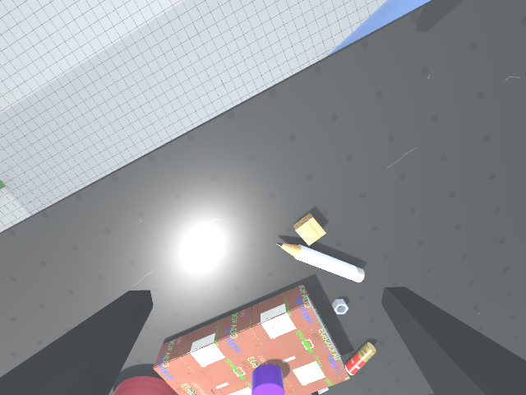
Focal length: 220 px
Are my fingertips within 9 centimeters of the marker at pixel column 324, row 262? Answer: no
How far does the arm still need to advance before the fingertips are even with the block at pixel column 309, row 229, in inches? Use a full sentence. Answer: The along-axis distance from the fingertips to the block at pixel column 309, row 229 works out to 6 inches.
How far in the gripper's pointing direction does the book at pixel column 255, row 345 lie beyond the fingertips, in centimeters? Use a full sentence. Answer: In the gripper's forward direction, the gap from the tips to the book at pixel column 255, row 345 measures 12 centimeters.
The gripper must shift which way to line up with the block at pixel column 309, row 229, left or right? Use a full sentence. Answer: To reach the block at pixel column 309, row 229, the hand has to go right.
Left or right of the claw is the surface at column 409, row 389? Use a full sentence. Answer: For alignment with the surface at column 409, row 389, the direction of travel is right.
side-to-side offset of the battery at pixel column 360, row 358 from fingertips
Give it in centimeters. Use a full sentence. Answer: Taken left-right from the claw, the battery at pixel column 360, row 358 is located 13 centimeters to the right.
